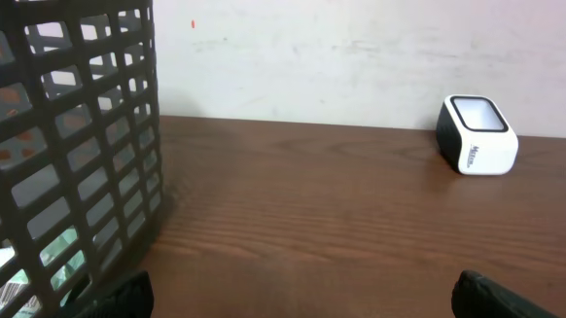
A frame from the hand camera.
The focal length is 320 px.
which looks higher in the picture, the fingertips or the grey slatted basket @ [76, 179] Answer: The grey slatted basket @ [76, 179]
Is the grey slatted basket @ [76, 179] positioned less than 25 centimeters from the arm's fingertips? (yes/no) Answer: Yes
